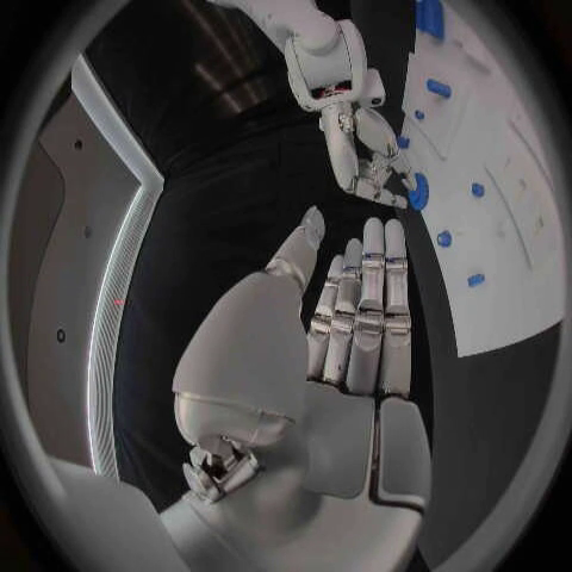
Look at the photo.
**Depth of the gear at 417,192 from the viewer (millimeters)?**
228

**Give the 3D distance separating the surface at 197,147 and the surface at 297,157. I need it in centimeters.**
108.1

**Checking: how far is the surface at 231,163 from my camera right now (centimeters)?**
110.9

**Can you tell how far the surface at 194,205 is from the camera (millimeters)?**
1032

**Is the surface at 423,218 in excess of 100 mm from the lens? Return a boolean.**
True

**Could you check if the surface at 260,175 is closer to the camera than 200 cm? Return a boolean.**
True

